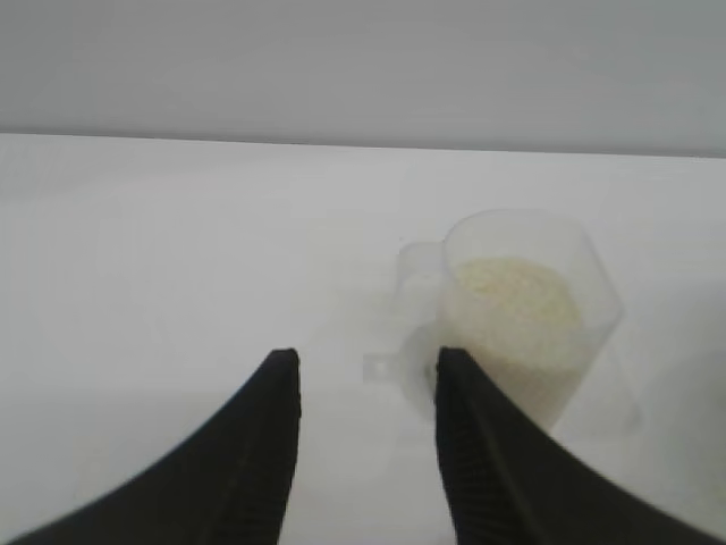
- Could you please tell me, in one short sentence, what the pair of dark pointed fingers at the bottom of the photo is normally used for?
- They are normally used for gripping and picking up objects.
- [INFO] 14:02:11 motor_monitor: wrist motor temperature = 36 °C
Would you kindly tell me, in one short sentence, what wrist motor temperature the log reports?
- The log reports a wrist motor temperature of 36 °C.
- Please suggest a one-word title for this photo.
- Container
- Need depth of the spot at column 348, row 231 from the camera.
- 0.376 meters
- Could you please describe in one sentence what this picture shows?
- A blurry view of a clear container with pale yellowish contents on a white surface, with two dark gripper fingers in the foreground.
- Is the spot at column 355, row 328 nearer to the point the photo was taken from than the spot at column 99, row 26?
- Yes
